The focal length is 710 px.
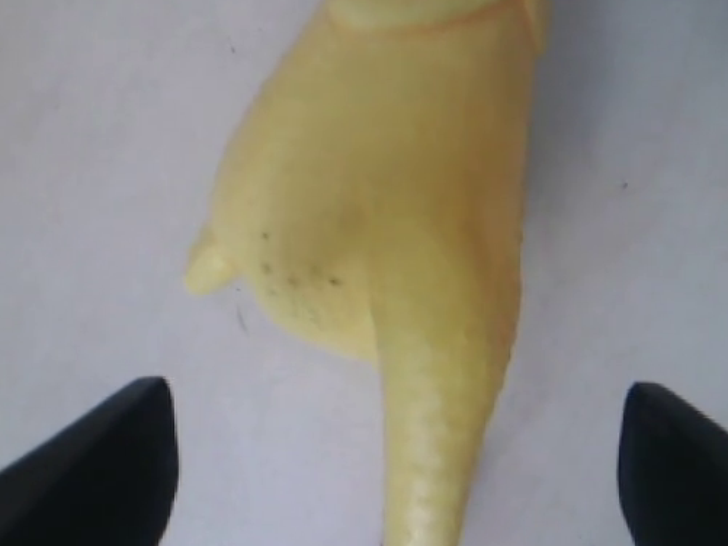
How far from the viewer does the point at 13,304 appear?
0.814ft

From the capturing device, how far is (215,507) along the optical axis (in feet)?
0.809

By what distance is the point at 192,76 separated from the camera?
23.3 centimetres

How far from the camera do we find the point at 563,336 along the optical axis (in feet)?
0.745

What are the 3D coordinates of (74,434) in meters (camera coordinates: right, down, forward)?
(-0.038, 0.021, 0.097)

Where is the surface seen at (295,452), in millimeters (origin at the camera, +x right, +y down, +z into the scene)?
(-22, 59, 241)

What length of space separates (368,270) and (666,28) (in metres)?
0.136

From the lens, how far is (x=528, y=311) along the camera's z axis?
0.228 metres

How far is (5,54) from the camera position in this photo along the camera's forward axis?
240 millimetres

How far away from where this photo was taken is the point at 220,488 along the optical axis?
0.246 meters

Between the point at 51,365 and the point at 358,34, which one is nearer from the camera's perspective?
the point at 358,34

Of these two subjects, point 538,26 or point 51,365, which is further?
point 51,365

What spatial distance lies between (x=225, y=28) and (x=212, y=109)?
26 mm

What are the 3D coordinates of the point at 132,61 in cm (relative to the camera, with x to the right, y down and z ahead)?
(-7.5, -6.9, 23.5)

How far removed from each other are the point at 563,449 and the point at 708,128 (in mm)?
110

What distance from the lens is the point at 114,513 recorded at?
100 millimetres

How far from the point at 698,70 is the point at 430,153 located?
118 mm

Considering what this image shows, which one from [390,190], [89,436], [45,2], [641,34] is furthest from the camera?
[45,2]

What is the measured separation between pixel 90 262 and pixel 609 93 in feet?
0.580

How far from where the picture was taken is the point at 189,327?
9.51 inches

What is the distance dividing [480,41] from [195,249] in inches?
3.31

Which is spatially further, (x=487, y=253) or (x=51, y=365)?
(x=51, y=365)

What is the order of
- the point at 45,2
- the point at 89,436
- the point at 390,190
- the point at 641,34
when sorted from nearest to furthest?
1. the point at 89,436
2. the point at 390,190
3. the point at 641,34
4. the point at 45,2
